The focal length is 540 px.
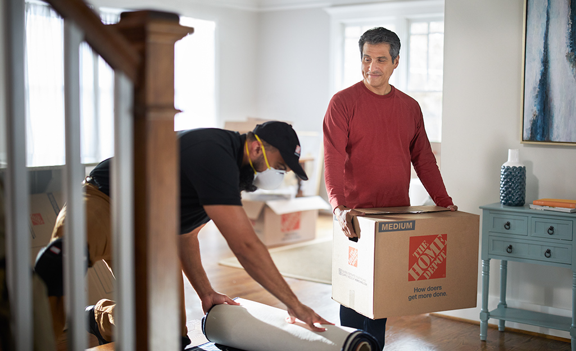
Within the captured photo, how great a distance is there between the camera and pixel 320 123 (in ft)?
21.5

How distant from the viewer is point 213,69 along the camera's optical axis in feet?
22.1

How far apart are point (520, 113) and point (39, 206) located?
2.65 m

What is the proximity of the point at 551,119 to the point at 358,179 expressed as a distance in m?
1.25

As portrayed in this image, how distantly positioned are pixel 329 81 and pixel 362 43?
14.3 feet

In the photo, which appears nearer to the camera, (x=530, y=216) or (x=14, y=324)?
(x=14, y=324)

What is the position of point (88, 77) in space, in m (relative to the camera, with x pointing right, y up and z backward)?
(-2.08, 1.02, -5.57)

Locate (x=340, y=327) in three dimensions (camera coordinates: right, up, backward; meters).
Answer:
(0.15, -0.45, -1.58)

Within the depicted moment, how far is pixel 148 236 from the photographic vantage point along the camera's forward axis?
970 mm

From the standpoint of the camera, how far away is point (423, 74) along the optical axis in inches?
231

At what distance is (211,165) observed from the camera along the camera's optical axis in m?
1.50

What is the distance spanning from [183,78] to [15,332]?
5665mm

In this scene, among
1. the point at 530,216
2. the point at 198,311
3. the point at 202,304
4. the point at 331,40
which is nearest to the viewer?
the point at 202,304

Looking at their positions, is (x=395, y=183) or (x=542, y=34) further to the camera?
(x=542, y=34)

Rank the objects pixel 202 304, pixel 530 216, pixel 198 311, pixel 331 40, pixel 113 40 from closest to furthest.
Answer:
pixel 113 40 → pixel 202 304 → pixel 530 216 → pixel 198 311 → pixel 331 40

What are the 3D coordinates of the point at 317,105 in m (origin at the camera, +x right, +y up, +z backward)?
(0.36, 0.86, -6.60)

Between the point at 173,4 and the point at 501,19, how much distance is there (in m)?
4.34

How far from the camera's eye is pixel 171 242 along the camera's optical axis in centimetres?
100

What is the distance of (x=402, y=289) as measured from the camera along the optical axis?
6.35 feet

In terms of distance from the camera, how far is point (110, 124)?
5.57 meters

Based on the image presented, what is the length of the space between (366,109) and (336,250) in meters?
0.57

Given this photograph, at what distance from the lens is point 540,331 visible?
2.84 m
